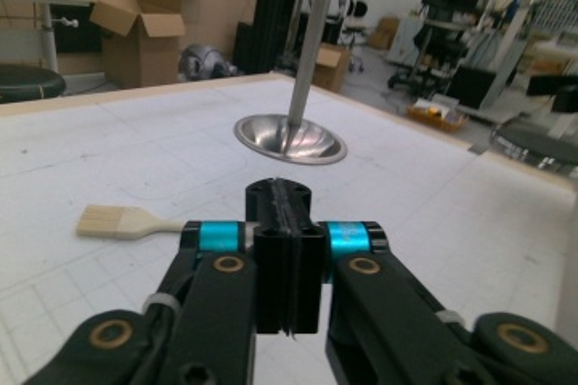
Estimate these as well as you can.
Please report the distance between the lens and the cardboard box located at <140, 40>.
~206.1 centimetres.
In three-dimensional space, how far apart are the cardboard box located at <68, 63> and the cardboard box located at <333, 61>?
~197.5 centimetres.
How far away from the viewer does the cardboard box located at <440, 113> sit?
~261.0 centimetres.
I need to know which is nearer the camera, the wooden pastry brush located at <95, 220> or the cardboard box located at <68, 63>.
The wooden pastry brush.
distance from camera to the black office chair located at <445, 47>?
~320.6 centimetres.
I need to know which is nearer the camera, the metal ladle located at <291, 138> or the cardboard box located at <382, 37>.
The metal ladle.
